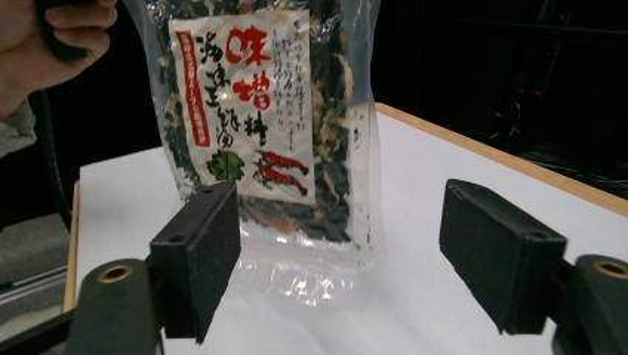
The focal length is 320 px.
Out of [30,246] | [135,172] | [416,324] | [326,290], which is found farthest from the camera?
[30,246]

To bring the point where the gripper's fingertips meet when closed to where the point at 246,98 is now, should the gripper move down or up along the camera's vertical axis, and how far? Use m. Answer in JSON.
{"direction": "up", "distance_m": 0.060}

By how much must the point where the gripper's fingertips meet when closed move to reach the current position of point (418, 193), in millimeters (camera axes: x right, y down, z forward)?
(118, 13, 276)

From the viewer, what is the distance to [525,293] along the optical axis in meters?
0.07

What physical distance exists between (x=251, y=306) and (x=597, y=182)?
6.448 ft

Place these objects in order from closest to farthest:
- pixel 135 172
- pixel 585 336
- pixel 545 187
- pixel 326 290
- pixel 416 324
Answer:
pixel 585 336 < pixel 416 324 < pixel 326 290 < pixel 545 187 < pixel 135 172

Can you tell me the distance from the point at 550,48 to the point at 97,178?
210.3 centimetres

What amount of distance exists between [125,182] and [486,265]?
459 mm

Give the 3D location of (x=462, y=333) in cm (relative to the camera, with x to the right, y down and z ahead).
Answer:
(11.0, 11.5, 23.5)

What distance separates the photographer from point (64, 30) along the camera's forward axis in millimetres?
262

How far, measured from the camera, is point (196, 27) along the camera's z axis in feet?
0.69

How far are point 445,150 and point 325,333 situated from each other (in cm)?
34.6

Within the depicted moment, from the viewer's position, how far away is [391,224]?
34.2 centimetres

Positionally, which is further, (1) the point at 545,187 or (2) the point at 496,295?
(1) the point at 545,187

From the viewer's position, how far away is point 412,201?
0.38 m

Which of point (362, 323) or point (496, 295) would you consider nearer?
point (496, 295)

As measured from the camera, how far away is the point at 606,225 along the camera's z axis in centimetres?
32.9

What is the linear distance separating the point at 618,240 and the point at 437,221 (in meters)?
0.17

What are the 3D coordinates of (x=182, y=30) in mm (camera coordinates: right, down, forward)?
(-87, -98, 213)

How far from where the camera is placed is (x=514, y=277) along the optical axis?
0.07m

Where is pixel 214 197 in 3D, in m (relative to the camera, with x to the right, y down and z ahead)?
(-0.027, 0.006, 0.088)

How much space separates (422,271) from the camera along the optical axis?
0.939 feet

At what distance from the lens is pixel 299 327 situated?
242 millimetres

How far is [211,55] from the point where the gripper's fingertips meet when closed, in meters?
0.15

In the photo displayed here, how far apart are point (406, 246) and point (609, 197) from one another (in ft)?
0.90

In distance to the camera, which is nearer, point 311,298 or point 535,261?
point 535,261

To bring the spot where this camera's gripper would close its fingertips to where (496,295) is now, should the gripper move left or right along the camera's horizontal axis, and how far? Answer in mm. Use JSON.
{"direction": "right", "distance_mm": 35}
